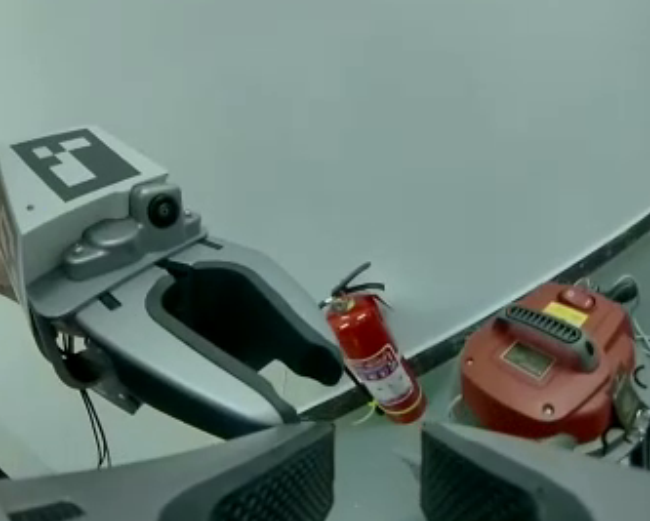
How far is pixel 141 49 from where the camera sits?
0.486 m

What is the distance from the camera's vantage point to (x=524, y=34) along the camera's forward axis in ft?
1.714

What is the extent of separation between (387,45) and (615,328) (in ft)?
2.131

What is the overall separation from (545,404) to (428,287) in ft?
1.675

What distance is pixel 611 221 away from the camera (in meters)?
0.743

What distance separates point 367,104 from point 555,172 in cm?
56.4

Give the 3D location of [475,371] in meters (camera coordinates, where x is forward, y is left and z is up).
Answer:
(0.327, -0.189, -0.142)

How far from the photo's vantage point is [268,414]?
0.094 meters

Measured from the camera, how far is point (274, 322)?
153 mm

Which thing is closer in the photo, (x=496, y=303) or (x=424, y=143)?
(x=424, y=143)

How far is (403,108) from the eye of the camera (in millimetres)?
581

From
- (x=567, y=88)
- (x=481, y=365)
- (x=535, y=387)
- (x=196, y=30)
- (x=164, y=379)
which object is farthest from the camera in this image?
(x=567, y=88)

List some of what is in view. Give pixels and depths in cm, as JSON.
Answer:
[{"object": "vacuum", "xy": [547, 358], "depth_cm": 28.9}]

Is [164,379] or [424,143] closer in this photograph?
[164,379]

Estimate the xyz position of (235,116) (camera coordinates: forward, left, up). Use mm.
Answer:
(559, 183, 287)

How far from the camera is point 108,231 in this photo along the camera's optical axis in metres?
0.130

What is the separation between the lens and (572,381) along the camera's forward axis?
246 millimetres

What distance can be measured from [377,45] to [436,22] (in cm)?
14.8
